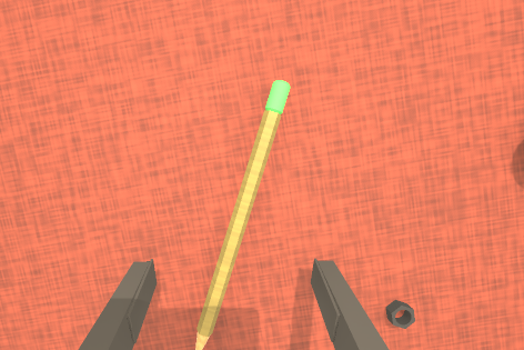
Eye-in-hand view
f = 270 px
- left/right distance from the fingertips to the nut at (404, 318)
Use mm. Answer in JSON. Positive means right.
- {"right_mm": 76}
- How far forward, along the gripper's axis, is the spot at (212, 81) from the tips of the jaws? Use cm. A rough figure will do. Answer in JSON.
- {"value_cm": 4}
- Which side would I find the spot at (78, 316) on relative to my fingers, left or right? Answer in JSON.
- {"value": "left"}
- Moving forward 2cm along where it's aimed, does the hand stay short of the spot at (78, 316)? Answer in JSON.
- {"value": false}
